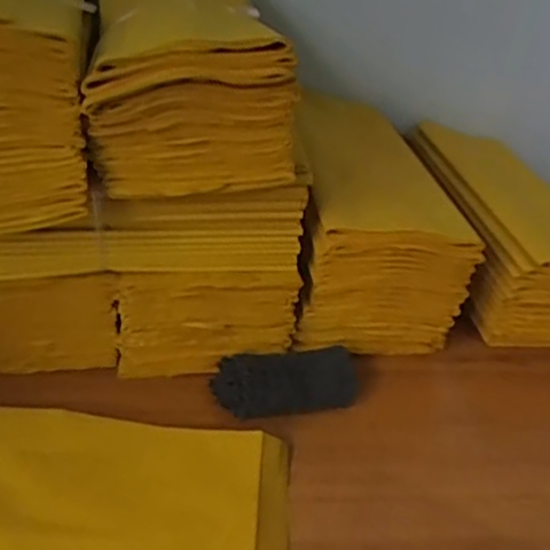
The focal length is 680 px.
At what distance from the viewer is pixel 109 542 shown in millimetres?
399

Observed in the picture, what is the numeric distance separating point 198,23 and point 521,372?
0.40 meters

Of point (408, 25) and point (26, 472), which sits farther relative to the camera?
point (408, 25)

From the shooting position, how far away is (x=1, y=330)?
20.47 inches

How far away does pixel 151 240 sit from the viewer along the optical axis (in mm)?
513

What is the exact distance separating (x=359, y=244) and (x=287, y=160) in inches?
3.76

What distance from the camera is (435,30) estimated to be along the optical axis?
0.53 metres

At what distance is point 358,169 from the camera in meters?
0.64

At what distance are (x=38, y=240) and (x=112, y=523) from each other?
21.1 centimetres

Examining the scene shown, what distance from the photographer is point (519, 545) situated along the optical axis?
0.45 meters

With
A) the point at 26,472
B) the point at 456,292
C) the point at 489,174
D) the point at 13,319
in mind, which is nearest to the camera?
the point at 26,472

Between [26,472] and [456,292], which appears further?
[456,292]

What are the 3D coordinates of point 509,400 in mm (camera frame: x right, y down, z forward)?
(192, 103, 569)

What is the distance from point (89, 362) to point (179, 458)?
0.13 metres

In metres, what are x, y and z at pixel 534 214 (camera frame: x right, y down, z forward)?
(0.285, -0.066, 0.763)

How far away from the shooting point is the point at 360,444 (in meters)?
0.51

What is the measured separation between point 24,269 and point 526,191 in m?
0.54

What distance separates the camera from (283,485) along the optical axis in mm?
465

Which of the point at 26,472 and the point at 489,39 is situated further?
the point at 489,39

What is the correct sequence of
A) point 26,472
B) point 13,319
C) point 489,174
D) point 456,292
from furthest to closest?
point 489,174
point 456,292
point 13,319
point 26,472

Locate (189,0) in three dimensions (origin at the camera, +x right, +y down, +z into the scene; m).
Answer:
(-0.066, -0.211, 0.524)

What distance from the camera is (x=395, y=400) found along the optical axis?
55.1 cm

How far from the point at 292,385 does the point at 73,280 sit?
187mm
